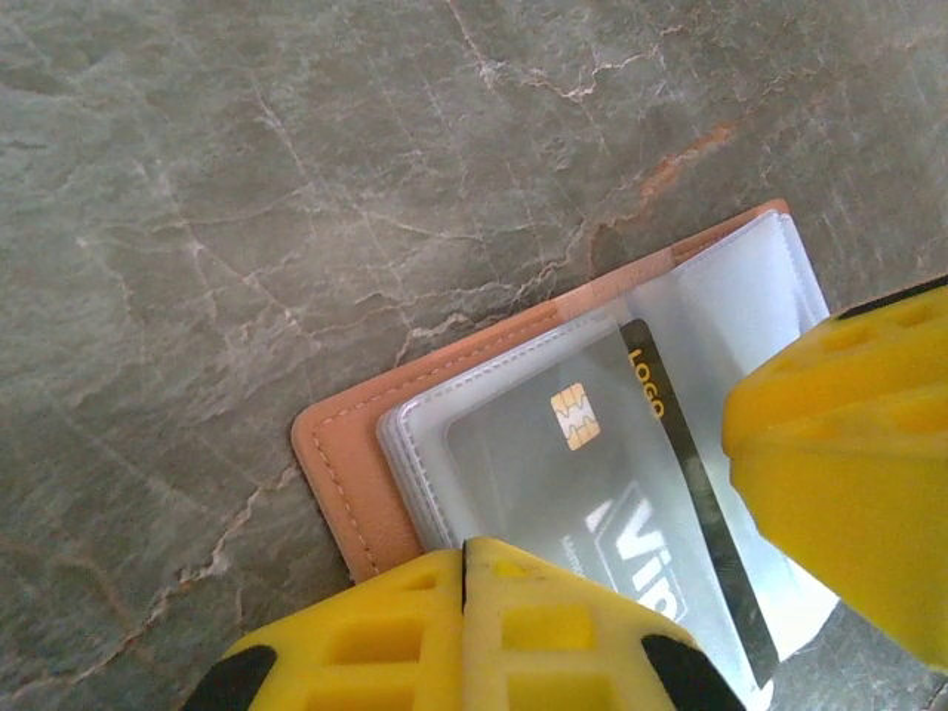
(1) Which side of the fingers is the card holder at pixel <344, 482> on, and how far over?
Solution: It's 2.1 cm left.
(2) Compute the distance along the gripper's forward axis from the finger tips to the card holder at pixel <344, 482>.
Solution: Looks like 0.7 cm.
